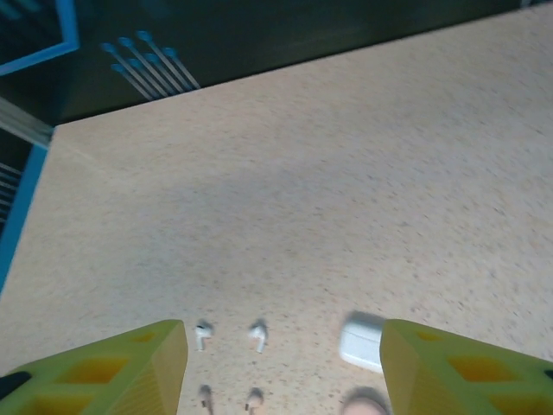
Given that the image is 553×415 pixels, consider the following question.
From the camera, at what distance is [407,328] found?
0.082m

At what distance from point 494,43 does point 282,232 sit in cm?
37.1

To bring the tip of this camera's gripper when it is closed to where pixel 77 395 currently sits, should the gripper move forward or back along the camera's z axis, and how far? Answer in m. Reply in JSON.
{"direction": "back", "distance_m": 0.035}

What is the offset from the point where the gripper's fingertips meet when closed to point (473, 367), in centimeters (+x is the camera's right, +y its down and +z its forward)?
(4.0, -0.2, -2.2)

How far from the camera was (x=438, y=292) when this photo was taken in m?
0.361

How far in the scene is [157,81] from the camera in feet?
2.006

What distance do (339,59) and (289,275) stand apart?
33.9 centimetres

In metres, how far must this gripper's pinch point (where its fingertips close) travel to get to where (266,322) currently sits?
0.342

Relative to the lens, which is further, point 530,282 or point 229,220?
point 229,220

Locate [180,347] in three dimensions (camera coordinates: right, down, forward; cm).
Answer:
(-2.6, 3.6, 8.9)

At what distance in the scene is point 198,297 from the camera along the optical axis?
46.6 cm

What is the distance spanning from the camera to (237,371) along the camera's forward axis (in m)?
0.411

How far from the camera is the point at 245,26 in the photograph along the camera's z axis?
494 millimetres

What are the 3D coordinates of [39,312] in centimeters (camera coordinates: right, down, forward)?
(-40.4, 17.2, 56.7)

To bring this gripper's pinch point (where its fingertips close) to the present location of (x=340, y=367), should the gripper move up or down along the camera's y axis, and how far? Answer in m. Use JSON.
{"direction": "down", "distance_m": 0.137}

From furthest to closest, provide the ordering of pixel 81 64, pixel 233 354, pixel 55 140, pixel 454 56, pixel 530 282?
pixel 55 140
pixel 81 64
pixel 454 56
pixel 233 354
pixel 530 282

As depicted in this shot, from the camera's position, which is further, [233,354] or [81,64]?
[81,64]

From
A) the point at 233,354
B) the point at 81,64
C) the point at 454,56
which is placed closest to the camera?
the point at 233,354

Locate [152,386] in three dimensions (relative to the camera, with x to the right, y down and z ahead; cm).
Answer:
(-2.7, 3.7, 7.1)

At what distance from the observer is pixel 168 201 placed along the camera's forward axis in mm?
547

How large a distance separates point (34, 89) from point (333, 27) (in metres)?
0.580

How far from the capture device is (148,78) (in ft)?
1.982

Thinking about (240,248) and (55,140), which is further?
(55,140)

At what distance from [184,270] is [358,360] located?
26.9 cm

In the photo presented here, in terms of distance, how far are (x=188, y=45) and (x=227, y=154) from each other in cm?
18.3

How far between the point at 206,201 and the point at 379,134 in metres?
0.268

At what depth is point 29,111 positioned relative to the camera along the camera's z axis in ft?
2.371
